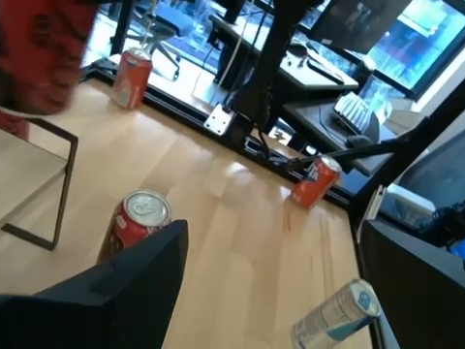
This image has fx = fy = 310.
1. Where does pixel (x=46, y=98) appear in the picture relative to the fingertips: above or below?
Pixel (x=46, y=98) appears above the fingertips in the picture.
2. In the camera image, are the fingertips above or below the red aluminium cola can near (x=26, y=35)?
In the camera image, the fingertips are below the red aluminium cola can near (x=26, y=35).
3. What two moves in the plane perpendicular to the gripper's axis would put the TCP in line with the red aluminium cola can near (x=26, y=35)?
Shift 13.6 cm left and 7.2 cm up.
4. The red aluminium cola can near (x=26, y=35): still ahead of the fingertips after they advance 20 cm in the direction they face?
No
